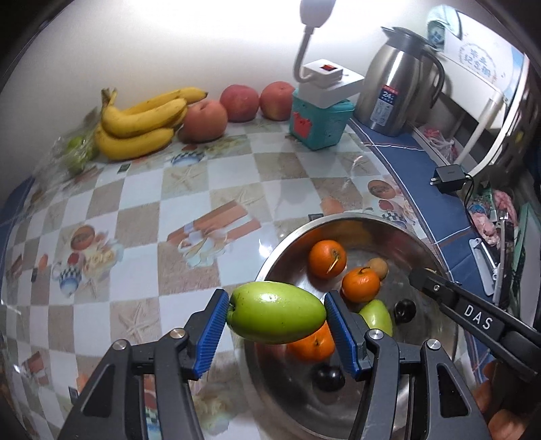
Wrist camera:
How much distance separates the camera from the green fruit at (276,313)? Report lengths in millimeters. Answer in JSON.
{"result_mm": 99}
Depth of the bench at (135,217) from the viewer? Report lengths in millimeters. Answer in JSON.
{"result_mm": 220}
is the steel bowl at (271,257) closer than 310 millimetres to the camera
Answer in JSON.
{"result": true}
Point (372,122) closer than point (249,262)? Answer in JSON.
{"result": false}
